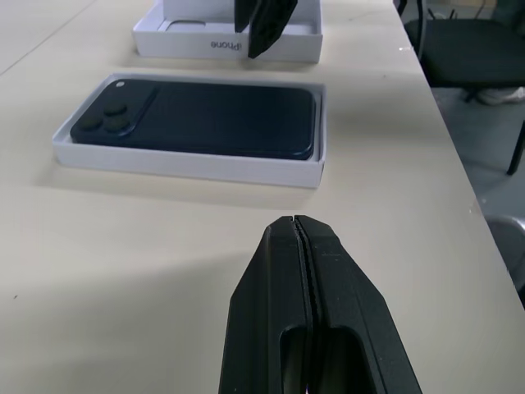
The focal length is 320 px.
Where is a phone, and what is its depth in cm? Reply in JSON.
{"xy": [162, 111], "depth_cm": 21.1}
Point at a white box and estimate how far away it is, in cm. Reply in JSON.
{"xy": [254, 170], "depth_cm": 18.9}
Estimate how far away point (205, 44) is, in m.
0.285
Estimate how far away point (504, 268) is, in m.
0.163
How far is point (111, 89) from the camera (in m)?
0.226
